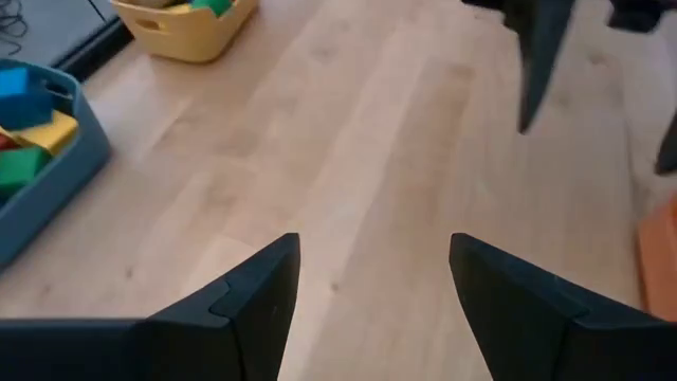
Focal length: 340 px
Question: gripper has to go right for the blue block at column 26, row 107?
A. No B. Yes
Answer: A. No

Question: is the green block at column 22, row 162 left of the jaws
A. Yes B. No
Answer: A. Yes

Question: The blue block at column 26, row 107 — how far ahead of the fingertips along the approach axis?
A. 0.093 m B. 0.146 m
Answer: B. 0.146 m

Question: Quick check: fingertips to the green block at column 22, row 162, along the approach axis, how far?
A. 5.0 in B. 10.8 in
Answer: A. 5.0 in

